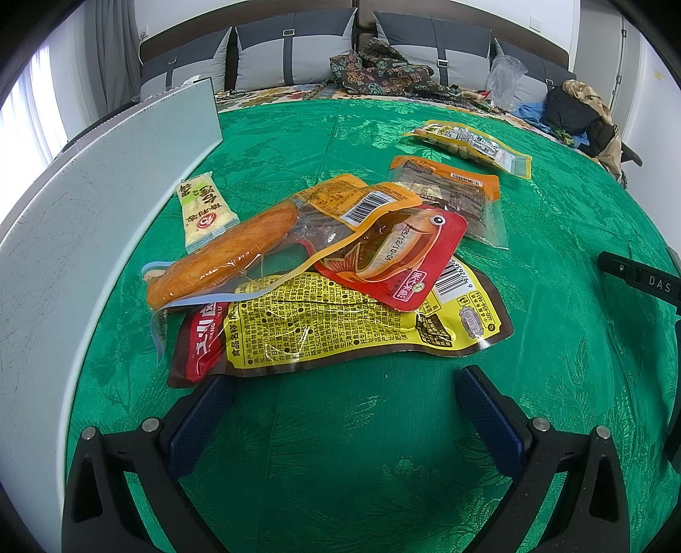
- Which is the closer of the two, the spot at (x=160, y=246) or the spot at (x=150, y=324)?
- Of the spot at (x=160, y=246) and the spot at (x=150, y=324), the camera is closer to the spot at (x=150, y=324).
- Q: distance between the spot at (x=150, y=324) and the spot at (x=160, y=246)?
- The estimated distance from the spot at (x=160, y=246) to the spot at (x=150, y=324) is 71 millimeters.
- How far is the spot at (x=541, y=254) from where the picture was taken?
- The spot at (x=541, y=254) is at a depth of 157 millimeters.
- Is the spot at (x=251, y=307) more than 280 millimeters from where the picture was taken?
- no
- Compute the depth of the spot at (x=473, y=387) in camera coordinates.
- In this image, the depth of the spot at (x=473, y=387) is roughly 90 millimeters.
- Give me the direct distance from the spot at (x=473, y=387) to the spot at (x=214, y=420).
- Between the spot at (x=473, y=387) and the spot at (x=214, y=420), the distance is 102 millimeters.
